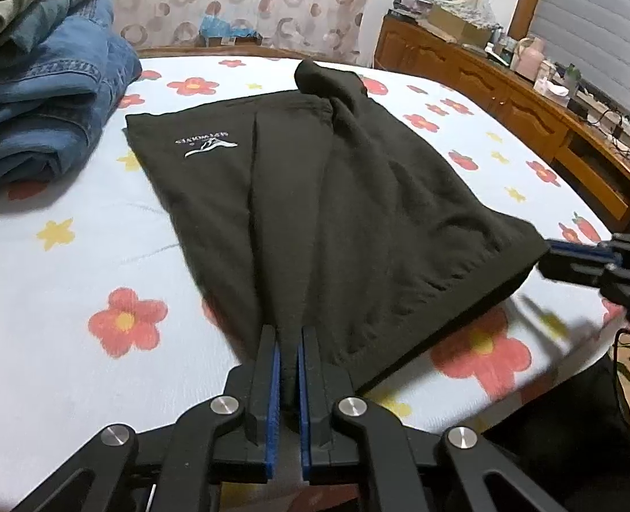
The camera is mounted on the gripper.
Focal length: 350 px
Work out how far point [168, 4] is from the flowered bed at [11, 266]. [millimetres] A rough figure will do. Number only. 2036
Check which of point [168, 4] and the black pants at [346, 205] is farther from the camera. point [168, 4]
how far away is the flowered bed at [11, 266] from the camera in this shot
[millimetres] A rough figure will do. Number only. 133
How far away does point [89, 81] sit from the point where this was shot? [millimetres] A rough figure will do. Number only. 164
What's the depth to point [477, 350]? [millimetres] A rough figure will do. Number only. 169
Give the depth of point [135, 179] relative to the camera. [millimetres] A rough figure will do. Number only. 201
Where along the depth axis is point [236, 61], counting from the camera? [millimetres] A rough figure will do. Number only. 400
Which is farther from the spot the photo was taken from, point [261, 454] or point [63, 314]? point [63, 314]
